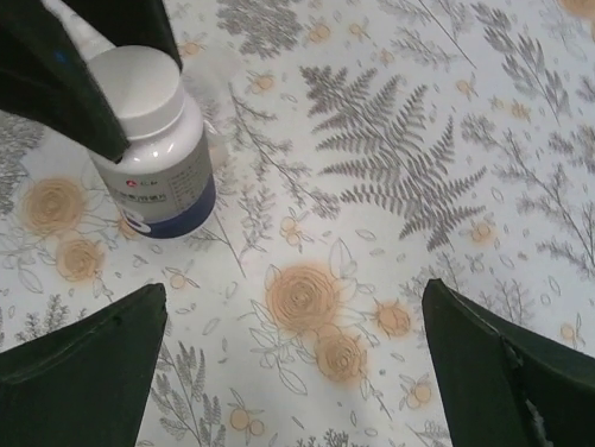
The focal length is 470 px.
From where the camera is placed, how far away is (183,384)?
0.875 ft

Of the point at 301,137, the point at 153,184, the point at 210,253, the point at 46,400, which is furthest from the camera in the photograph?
the point at 301,137

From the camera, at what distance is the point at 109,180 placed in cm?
19.6

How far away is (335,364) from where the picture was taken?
0.890 ft

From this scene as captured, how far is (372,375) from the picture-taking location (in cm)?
26.9

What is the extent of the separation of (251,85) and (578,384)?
294mm

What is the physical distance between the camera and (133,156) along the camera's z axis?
183 mm

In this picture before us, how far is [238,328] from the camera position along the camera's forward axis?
277 mm

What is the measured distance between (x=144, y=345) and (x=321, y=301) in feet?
0.540

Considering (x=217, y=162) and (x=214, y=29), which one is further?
(x=214, y=29)

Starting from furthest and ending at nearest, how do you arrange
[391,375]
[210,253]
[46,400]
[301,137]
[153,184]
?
[301,137] > [210,253] > [391,375] > [153,184] > [46,400]

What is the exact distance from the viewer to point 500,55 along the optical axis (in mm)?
338

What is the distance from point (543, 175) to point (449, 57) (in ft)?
0.349

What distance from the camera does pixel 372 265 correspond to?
29.0cm

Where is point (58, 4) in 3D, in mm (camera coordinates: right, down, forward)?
(-179, -165, 352)

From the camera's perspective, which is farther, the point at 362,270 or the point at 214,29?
the point at 214,29

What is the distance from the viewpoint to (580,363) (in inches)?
3.33

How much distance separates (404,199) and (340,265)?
61 mm

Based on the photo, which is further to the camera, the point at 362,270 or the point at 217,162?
the point at 217,162

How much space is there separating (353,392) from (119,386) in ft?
0.599

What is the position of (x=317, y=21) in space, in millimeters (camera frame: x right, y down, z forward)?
(15, -148, 345)

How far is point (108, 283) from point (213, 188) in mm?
100

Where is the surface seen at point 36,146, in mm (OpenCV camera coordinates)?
(-175, -51, 312)
